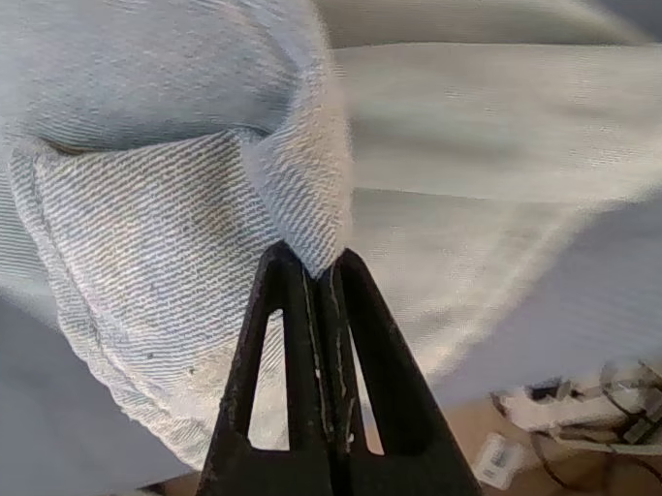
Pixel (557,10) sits 12 inches from the camera.
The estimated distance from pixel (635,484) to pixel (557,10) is 44 inches.
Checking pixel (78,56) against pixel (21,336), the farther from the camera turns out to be pixel (21,336).
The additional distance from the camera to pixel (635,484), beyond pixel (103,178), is 40 inches.
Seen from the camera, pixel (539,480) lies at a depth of 45 inches.
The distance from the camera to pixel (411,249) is 13 inches.
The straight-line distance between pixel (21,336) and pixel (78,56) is 7 inches.
